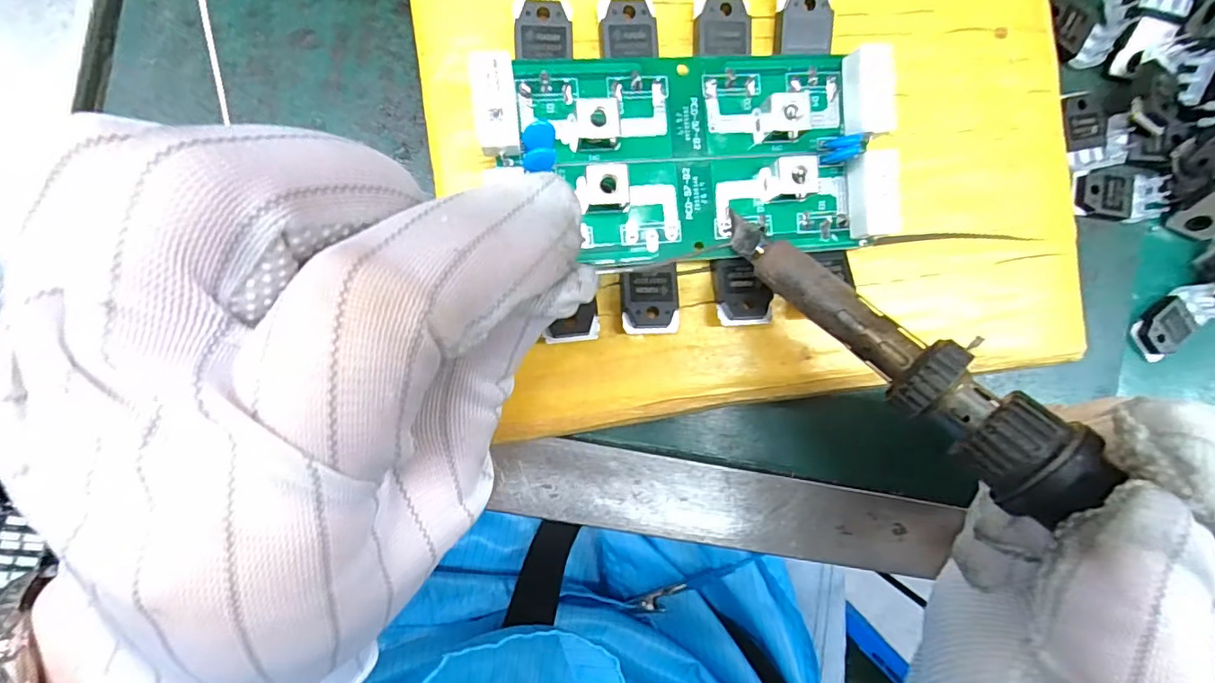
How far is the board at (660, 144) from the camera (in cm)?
14.3
